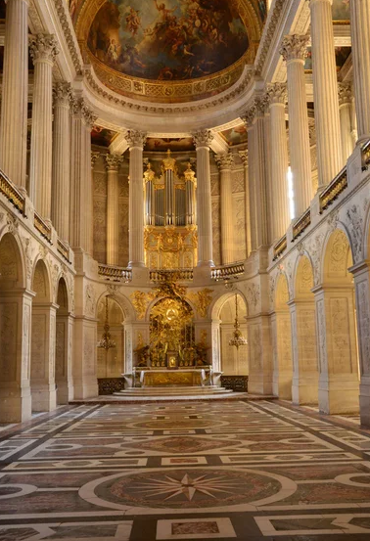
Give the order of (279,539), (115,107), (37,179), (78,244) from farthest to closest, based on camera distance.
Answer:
(115,107) → (78,244) → (37,179) → (279,539)

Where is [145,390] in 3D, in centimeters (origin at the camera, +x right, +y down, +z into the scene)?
(-175, 532, 2519)

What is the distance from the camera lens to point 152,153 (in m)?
34.5

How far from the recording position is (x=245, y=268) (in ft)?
89.6

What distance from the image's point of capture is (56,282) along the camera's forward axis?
2036cm

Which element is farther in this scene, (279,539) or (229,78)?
(229,78)

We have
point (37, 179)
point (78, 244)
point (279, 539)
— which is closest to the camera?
point (279, 539)

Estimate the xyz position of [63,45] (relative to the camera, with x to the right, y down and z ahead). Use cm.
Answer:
(-498, -919, 2349)

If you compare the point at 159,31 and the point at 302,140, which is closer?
the point at 302,140

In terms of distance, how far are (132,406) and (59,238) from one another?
285 inches

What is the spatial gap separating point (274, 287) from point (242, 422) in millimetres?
10124

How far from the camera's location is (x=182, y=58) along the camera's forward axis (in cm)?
3131

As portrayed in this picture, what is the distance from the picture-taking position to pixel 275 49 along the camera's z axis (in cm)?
2391

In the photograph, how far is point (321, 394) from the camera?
53.7 feet

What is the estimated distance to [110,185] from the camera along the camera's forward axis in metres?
33.4

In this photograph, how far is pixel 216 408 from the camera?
733 inches

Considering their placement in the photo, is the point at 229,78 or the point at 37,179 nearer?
the point at 37,179

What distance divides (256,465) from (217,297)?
20298 millimetres

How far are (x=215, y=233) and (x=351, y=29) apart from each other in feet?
64.4

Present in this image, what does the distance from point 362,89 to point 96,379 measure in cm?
1785

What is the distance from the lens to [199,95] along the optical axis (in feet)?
104

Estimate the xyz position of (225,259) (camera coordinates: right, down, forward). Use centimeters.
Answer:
(231, -61, 3254)

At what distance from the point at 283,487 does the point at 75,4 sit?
2522 centimetres
